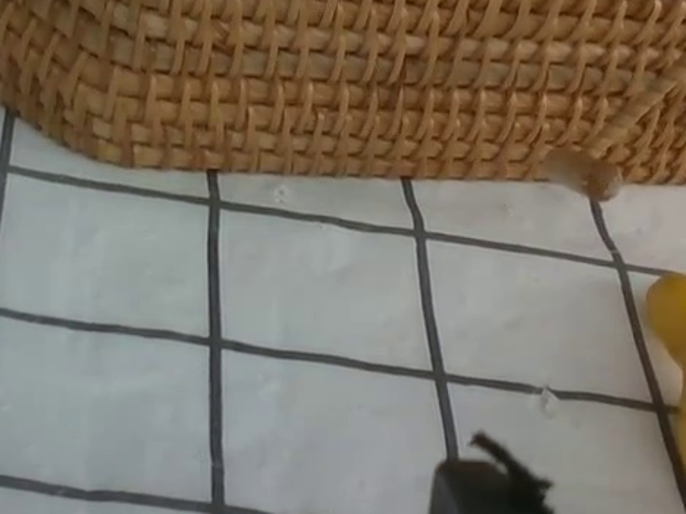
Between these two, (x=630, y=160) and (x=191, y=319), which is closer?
(x=191, y=319)

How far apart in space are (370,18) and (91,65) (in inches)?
2.27

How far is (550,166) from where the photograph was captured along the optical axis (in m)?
0.321

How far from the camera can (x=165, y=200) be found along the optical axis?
283mm

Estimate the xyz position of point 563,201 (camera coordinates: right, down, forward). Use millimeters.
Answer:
(51, -13, 324)

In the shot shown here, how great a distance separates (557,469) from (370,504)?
0.041 meters

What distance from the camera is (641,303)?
308mm

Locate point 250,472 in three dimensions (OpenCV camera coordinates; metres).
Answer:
(-0.017, 0.039, 0.244)

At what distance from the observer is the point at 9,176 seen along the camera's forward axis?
0.897ft

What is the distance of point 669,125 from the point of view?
0.321 meters

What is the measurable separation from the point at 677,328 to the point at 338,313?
7.0 centimetres

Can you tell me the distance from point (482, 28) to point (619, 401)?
8.1 cm

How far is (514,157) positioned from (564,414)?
0.066m

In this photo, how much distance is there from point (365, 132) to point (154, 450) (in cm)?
9.2

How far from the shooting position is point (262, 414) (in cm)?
25.3

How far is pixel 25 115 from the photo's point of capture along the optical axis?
28.3cm

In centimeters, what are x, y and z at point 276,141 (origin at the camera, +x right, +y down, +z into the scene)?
(-1.4, -2.5, 29.0)

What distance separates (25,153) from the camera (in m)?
0.280

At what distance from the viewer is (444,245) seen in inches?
11.85
